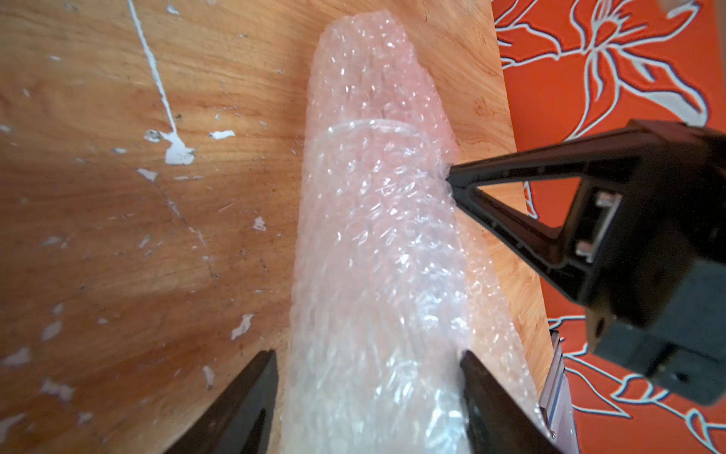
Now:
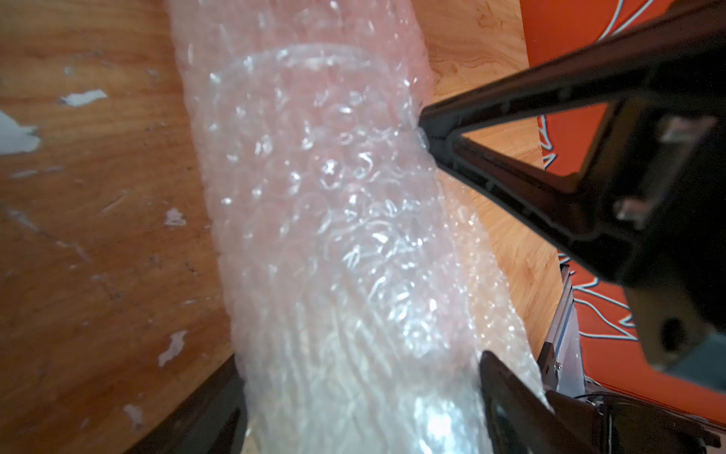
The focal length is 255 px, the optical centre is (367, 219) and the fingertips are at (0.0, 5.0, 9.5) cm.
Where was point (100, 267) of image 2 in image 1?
[210, 251]
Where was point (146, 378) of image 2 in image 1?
[221, 346]
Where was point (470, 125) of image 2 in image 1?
[483, 182]
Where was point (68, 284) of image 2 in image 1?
[189, 259]
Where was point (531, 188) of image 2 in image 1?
[524, 230]
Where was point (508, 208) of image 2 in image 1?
[506, 242]
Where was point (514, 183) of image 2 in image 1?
[512, 226]
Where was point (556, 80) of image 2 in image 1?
[536, 161]
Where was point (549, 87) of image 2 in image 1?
[532, 165]
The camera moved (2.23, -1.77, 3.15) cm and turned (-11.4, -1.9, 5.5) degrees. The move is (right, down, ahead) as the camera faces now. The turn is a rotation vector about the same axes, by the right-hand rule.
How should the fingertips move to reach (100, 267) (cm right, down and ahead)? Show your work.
Match in image 1: (210, 251)
Lens distortion: small
Corrected for the turn = (210, 251) rotated by (11.4, 1.9, -5.5) degrees = (224, 214)
Parallax in x = 224 - 100 = 124 px
Pixels from centre = 224 - 367 = -143 px
Depth = (focal length · move right - pixels from centre · move ahead) / parallax = (255 · 2.23 - (-143) · 3.15) / 124 = (568.65 - (-450.45)) / 124 = 1019.1 / 124 = 8.2 cm
Right of the camera = (x - centre x) · depth / focal length = (100 - 367) · 8.2 / 255 = -8.6 cm
Down from the camera = (y - centre y) · depth / focal length = (267 - 219) · 8.2 / 255 = 1.5 cm
Offset = (right, down, depth) - fingertips = (-8.6, 1.5, 8.2) - (0.0, 5.0, 9.5) = (-8.6, -3.5, -1.3) cm
Between the fingers? no
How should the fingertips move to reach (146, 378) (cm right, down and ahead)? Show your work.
Match in image 1: (221, 346)
Lens distortion: small
Corrected for the turn = (221, 346) rotated by (11.4, 1.9, -5.5) degrees = (252, 298)
Parallax in x = 252 - 146 = 106 px
Pixels from centre = 252 - 367 = -115 px
Depth = (focal length · move right - pixels from centre · move ahead) / parallax = (255 · 2.23 - (-115) · 3.15) / 106 = (568.65 - (-362.25)) / 106 = 930.9 / 106 = 8.8 cm
Right of the camera ≈ -7.7 cm
Down from the camera ≈ 5.1 cm
Offset = (right, down, depth) - fingertips = (-7.7, 5.1, 8.8) - (0.0, 5.0, 9.5) = (-7.7, 0.1, -0.7) cm
Between the fingers? no
